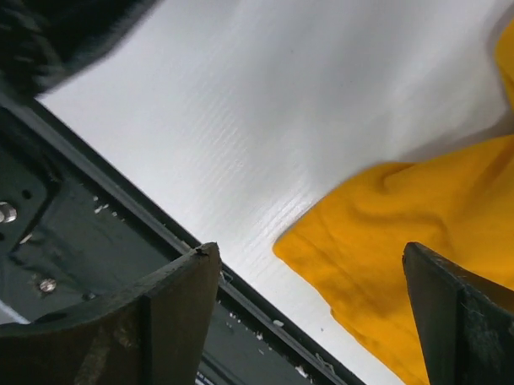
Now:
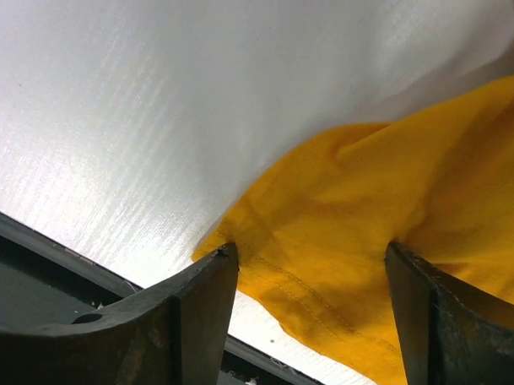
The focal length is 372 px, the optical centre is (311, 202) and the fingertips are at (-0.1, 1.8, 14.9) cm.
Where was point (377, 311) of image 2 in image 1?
[402, 307]
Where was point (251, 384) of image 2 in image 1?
[299, 370]
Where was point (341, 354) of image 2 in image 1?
[374, 337]
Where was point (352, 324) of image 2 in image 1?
[384, 313]
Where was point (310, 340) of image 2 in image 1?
[351, 321]
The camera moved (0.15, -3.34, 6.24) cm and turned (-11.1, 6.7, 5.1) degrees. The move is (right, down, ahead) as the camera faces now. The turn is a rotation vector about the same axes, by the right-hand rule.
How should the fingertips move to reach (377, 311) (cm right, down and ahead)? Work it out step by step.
Same point in image 1: (402, 307)
Lens distortion: small
With the camera's turn undone = (402, 307) rotated by (11.1, -6.7, -5.1) degrees = (360, 225)
Disparity in y = 225 - 311 = -86 px
Pixels from centre = 225 - 202 = 23 px
Depth = (focal length × move down - pixels from centre × move ahead) / disparity = (372 × (-3.34) - 23 × 6.24) / (-86) = (-1242.48 - 143.52) / (-86) = -1386 / (-86) = 16.1 cm
Right of the camera = (x - centre x) × depth / focal length = (377 - 311) × 16.1 / 372 = 2.9 cm
Down from the camera = (y - centre y) × depth / focal length = (311 - 202) × 16.1 / 372 = 4.7 cm
From the fingertips = (right, down, depth) - fingertips = (2.9, 4.7, 16.1) - (-0.1, 1.8, 14.9) = (3.0, 2.9, 1.2) cm
Between the fingers? no
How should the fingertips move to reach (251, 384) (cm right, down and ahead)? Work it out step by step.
Same point in image 1: (299, 370)
Lens distortion: small
With the camera's turn undone = (299, 370) rotated by (11.1, -6.7, -5.1) degrees = (268, 293)
Disparity in y = 293 - 384 = -91 px
Pixels from centre = 293 - 202 = 91 px
Depth = (focal length × move down - pixels from centre × move ahead) / disparity = (372 × (-3.34) - 91 × 6.24) / (-91) = (-1242.48 - 567.84) / (-91) = -1810.32 / (-91) = 19.9 cm
Right of the camera ≈ -3.3 cm
Down from the camera ≈ 9.9 cm
From the fingertips = (right, down, depth) - fingertips = (-3.3, 9.9, 19.9) - (-0.1, 1.8, 14.9) = (-3.2, 8.1, 5.0) cm
Between the fingers? no
